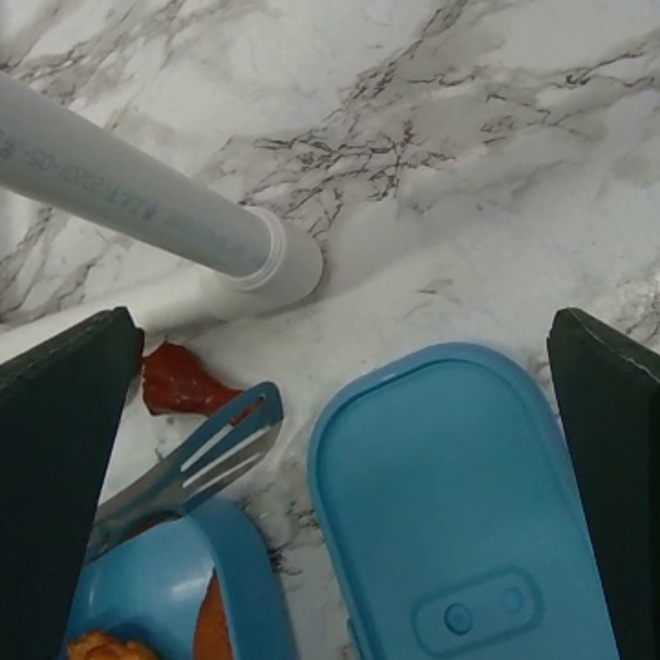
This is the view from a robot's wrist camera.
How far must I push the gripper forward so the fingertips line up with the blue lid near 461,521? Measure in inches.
0.3 inches along the approach axis.
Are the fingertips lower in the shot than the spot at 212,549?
No.
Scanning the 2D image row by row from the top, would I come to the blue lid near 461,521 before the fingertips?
No.
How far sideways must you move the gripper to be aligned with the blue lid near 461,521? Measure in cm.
Close to 4.1 centimetres right.
